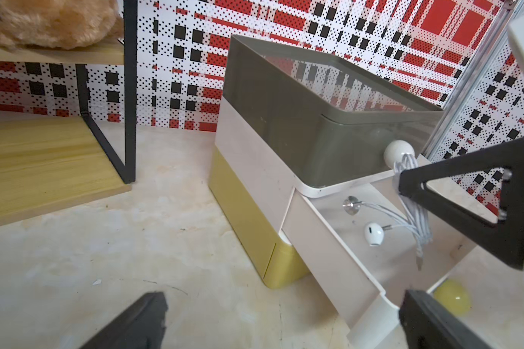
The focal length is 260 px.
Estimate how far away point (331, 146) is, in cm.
20.9
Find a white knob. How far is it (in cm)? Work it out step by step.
Position in the image: (399, 147)
Edges: (384, 159), (410, 145)
Span in pixels = √((410 − 384)² + (159 − 145)²) = 30 px
Physical span ≈ 2.8 cm
Depth = focal length × physical span / span in pixels = 260 × 2.8 / 30 = 24.3 cm
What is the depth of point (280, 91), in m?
0.238
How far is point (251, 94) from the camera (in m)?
0.280
